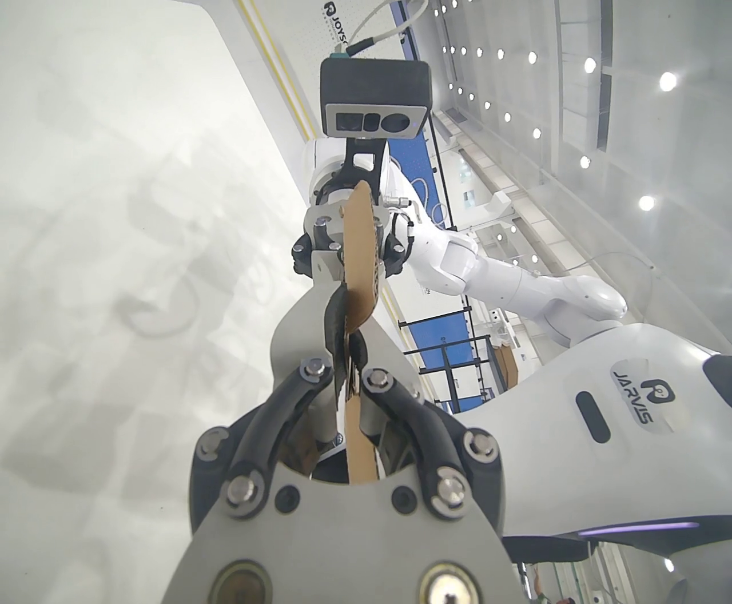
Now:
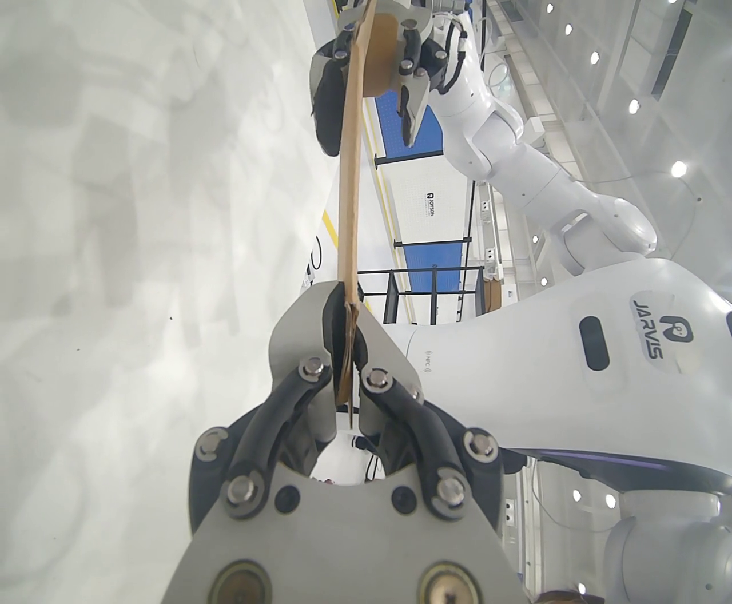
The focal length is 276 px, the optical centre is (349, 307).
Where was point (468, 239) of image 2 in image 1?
[468, 308]
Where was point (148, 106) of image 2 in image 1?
[201, 306]
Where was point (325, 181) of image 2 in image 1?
hidden
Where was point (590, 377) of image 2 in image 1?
[598, 450]
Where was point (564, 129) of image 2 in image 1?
[528, 195]
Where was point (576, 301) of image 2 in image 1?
[566, 379]
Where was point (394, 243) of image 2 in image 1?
[399, 324]
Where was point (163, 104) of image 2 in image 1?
[209, 301]
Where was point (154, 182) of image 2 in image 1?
[207, 359]
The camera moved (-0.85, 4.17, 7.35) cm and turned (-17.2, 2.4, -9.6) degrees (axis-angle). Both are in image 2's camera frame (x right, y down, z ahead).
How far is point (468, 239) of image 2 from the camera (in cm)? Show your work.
Match in image 1: (468, 308)
Lens distortion: small
With the camera's turn undone = (468, 308) rotated by (17.2, -2.4, 9.6) degrees = (463, 244)
Parallax in x = 463 - 468 = -5 px, too small to triangulate
Depth ≈ 361.2 cm
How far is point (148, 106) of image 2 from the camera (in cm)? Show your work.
Match in image 1: (201, 306)
Lens distortion: too large to triangulate
Depth ≈ 20.2 cm
